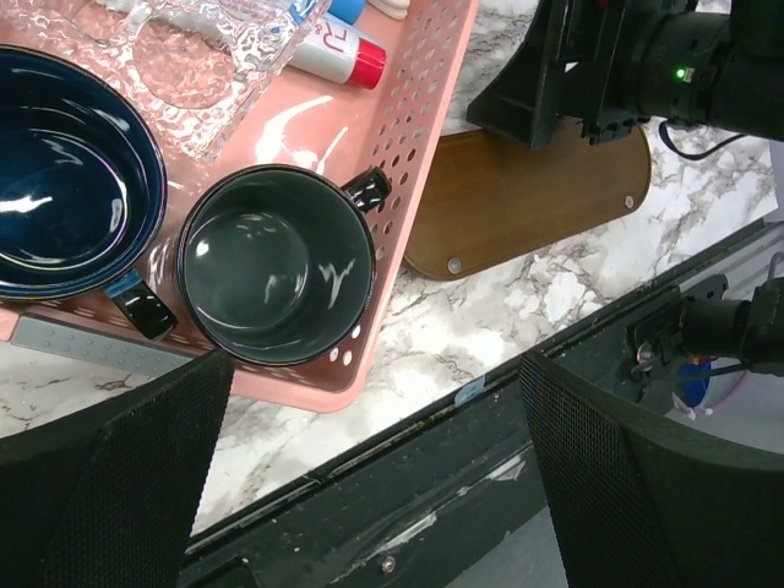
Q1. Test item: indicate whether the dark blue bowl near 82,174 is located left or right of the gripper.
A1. Left

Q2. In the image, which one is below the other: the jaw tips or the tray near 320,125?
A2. The jaw tips

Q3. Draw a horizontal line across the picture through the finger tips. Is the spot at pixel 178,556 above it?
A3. No

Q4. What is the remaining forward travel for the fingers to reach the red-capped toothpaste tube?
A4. Roughly 216 mm

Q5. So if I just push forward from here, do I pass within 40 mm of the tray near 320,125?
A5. No

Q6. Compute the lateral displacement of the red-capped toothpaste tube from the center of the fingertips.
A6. Left: 29 mm

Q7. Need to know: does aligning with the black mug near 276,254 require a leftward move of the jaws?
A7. Yes

